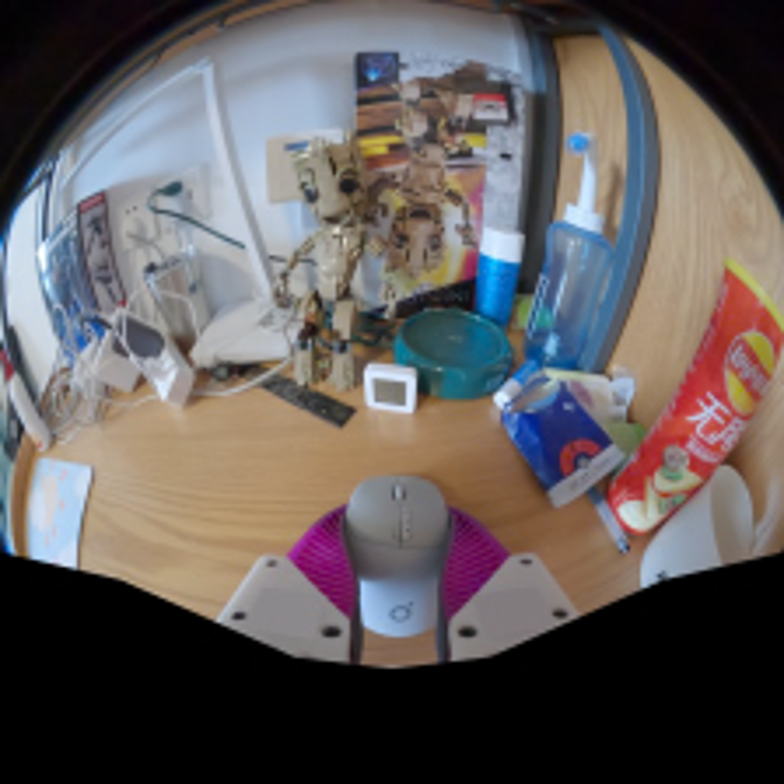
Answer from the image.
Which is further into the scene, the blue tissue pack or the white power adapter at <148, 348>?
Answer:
white power adapter
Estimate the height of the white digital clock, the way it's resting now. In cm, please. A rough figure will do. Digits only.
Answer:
4
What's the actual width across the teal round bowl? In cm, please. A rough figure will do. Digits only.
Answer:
12
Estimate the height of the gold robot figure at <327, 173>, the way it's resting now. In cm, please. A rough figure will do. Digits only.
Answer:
22
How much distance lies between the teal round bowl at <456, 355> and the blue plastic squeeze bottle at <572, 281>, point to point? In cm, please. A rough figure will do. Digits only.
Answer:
14
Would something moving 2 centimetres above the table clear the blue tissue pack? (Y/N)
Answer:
N.
